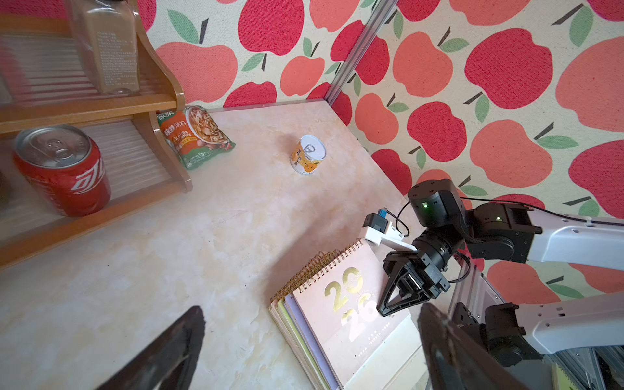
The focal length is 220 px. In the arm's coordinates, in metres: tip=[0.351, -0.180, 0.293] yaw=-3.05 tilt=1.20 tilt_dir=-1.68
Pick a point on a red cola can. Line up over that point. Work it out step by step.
Red cola can: at (64, 168)
Going straight down, the gripper lands at: (211, 358)
Offset right in the picture ≈ -0.196 m
Offset up in the picture ≈ 0.137 m
Picture right, in the arm's axes = (cos(yaw), sin(yaw)) = (cos(-3.05), sin(-3.05)) = (-0.996, -0.091)
Picture up, in the arm's axes = (-sin(yaw), cos(yaw)) = (0.091, -0.996)
Move = offset right × picture right + offset up × picture up = -0.196 × (-0.996, -0.091) + 0.137 × (0.091, -0.996) = (0.208, -0.119) m
New position = tip + move = (0.351, -0.180) + (0.208, -0.119) = (0.559, -0.299) m
Distance to move = √(0.208² + (-0.119)²) = 0.240 m
Already lined up (within 0.02 m)? 0.240 ≥ 0.02, so no
